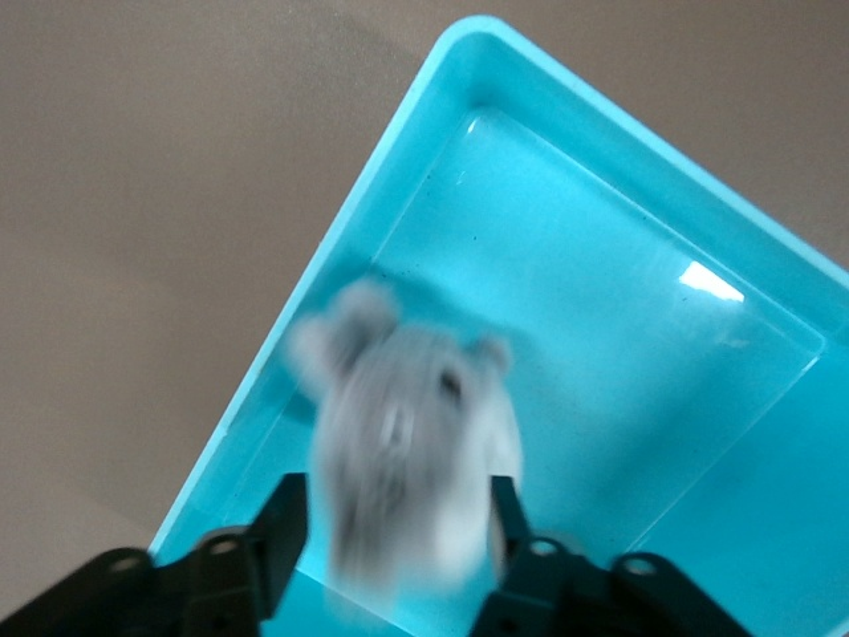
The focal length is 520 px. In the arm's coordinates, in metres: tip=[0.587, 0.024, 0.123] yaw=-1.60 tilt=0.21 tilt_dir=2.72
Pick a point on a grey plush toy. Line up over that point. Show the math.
Grey plush toy: pixel (405, 438)
Spot straight below the gripper: (402, 491)
Gap right in the picture ≈ 0.000 m
Gap up in the picture ≈ 0.018 m
Picture right, in the arm's axes = (cos(yaw), sin(yaw)) = (cos(-1.60), sin(-1.60)) = (-0.029, -1.000)
Picture up, in the arm's axes = (-sin(yaw), cos(yaw)) = (1.000, -0.029)
Move = gap right × picture right + gap up × picture up = 0.000 × (-0.029, -1.000) + 0.018 × (1.000, -0.029) = (0.018, -0.001) m
Goal = tip + move = (0.587, 0.024) + (0.018, -0.001) = (0.605, 0.023) m
Distance to move = √(0.018² + (-0.001)²) = 0.018 m
Lined up before moving (within 0.02 m)? 0.018 < 0.02, so yes
